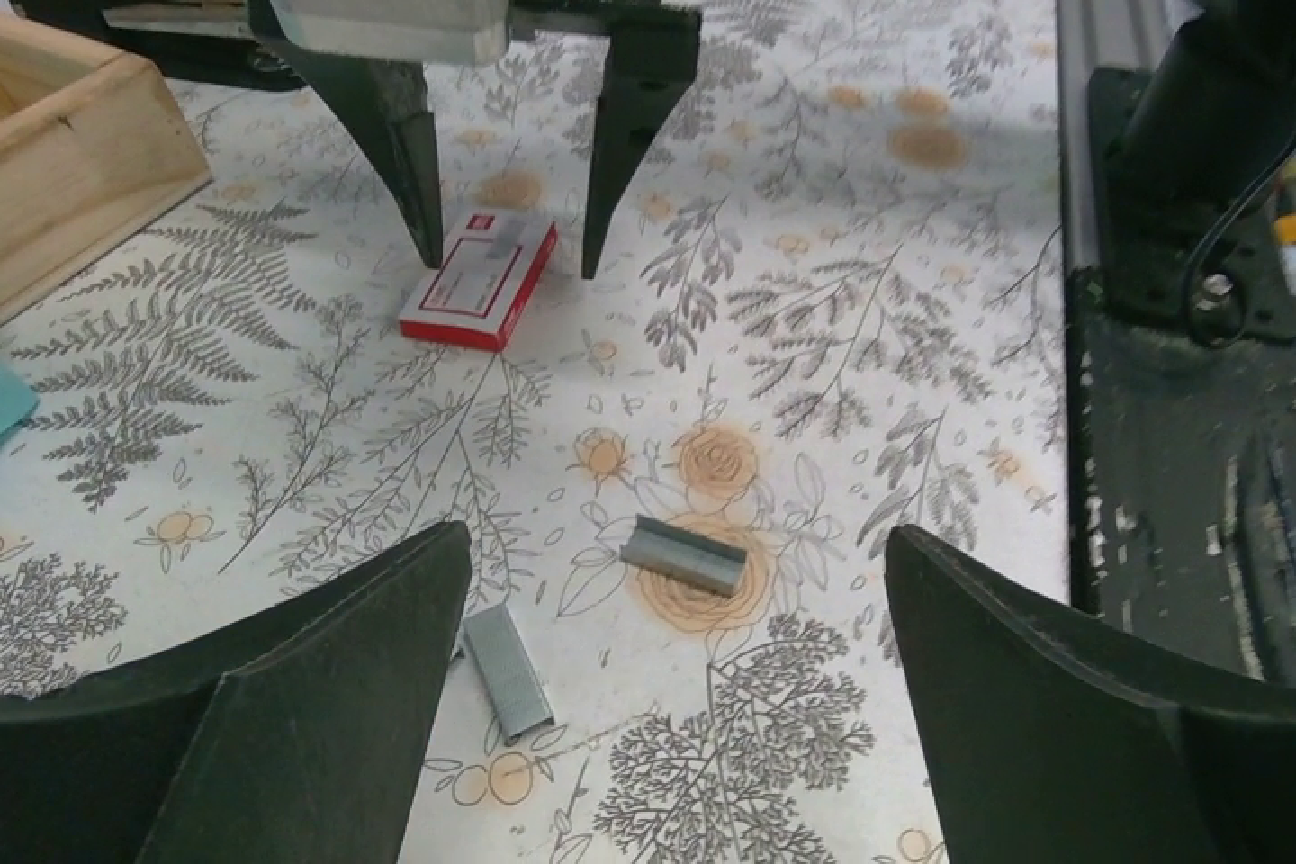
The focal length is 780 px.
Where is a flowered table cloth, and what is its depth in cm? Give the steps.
Position in the image: (785, 391)
Edges: (17, 432), (1062, 432)
Span in the image = 1062 - 17 = 1045 px
Real span ≈ 35.9 cm
Depth = focal length · real span / span in the image = 780 · 35.9 / 1045 = 26.8 cm
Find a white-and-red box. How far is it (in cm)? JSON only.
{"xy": [461, 310], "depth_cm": 28.3}
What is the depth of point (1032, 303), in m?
0.312
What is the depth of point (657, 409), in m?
0.273
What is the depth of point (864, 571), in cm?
23.5
